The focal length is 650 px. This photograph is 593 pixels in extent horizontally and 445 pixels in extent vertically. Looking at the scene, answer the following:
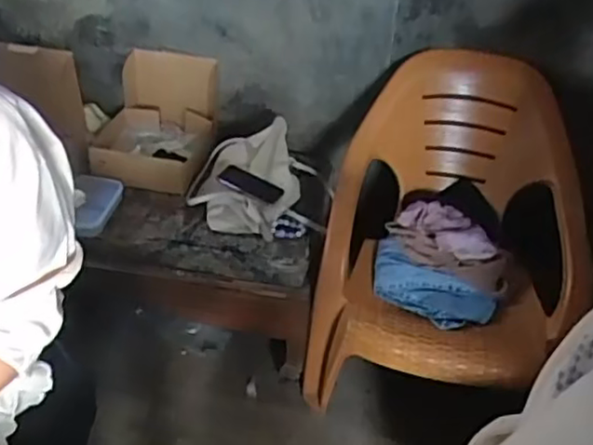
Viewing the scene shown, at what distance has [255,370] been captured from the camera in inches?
67.82

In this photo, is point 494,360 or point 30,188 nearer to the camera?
point 30,188

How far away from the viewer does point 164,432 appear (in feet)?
4.987

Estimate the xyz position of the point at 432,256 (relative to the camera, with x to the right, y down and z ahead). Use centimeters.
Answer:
(33.1, 8.2, 161.4)

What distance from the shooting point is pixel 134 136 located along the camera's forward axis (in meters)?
1.815

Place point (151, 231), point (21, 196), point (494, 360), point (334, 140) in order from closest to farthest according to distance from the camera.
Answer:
point (21, 196) → point (494, 360) → point (151, 231) → point (334, 140)

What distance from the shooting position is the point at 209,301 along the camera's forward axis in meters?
1.538

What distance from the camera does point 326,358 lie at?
5.055 feet

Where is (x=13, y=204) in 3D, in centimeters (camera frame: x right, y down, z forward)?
(-23.5, -1.5, 53.2)

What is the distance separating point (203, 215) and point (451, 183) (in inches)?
25.68

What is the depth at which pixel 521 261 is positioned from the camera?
5.326 feet

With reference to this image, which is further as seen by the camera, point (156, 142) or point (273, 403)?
point (156, 142)

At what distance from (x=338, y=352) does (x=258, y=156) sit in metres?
0.532

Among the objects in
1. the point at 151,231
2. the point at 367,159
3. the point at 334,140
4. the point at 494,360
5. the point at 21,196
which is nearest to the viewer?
the point at 21,196

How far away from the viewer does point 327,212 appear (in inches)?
66.90

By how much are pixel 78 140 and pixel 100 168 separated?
0.096 m

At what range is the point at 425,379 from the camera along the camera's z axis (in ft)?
4.609

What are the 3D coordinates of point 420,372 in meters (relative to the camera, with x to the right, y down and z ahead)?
(0.260, 0.315, 1.404)

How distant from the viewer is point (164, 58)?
5.729 ft

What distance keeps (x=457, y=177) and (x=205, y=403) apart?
863mm

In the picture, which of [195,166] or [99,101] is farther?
[99,101]

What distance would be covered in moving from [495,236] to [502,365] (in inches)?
15.05

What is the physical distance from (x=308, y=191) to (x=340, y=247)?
187 mm
